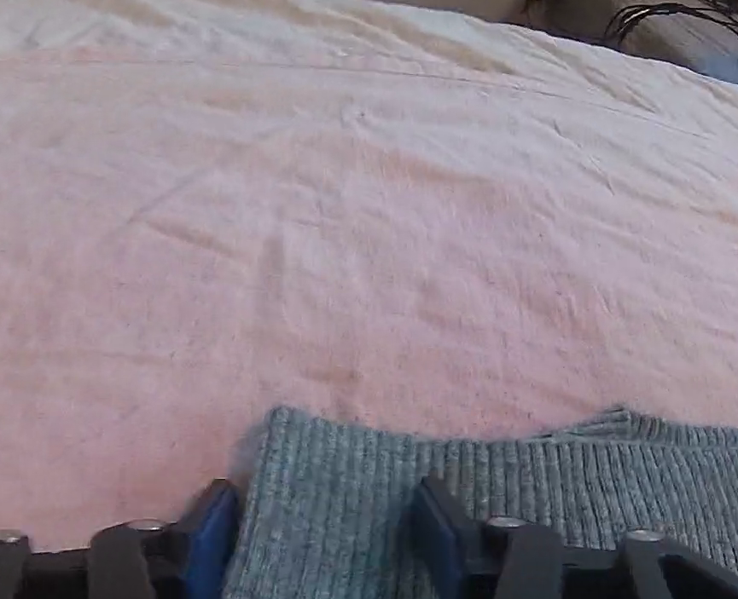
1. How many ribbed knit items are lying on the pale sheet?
There is one ribbed knit item.
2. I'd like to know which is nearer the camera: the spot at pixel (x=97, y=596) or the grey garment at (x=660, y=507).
the spot at pixel (x=97, y=596)
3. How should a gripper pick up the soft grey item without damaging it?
Pinch a fold of the cloth gently and lift slowly so the knit doesn't snag or stretch.
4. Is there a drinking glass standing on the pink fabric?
No, there is no drinking glass on it.
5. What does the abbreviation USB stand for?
Universal Serial Bus
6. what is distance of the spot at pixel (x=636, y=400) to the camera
7.4 in
